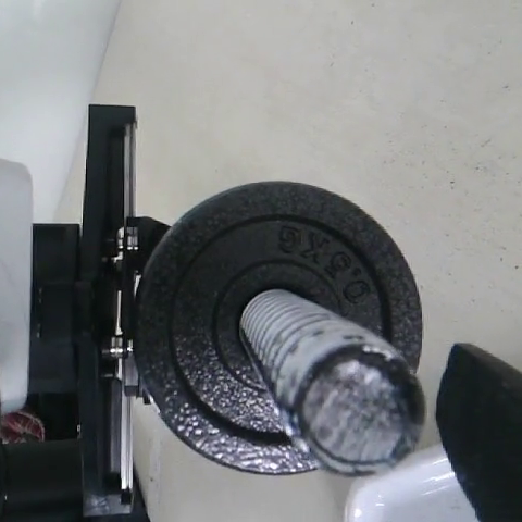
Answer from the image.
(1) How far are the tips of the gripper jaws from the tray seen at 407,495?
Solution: 20.7 centimeters, roughly.
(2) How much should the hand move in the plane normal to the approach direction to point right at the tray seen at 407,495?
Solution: The gripper should go 9.7 centimeters right and 14.7 centimeters down.
